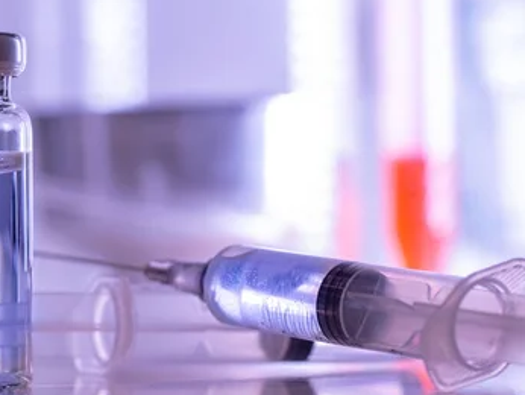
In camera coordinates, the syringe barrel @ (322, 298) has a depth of 29 cm.
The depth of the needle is 34 cm.
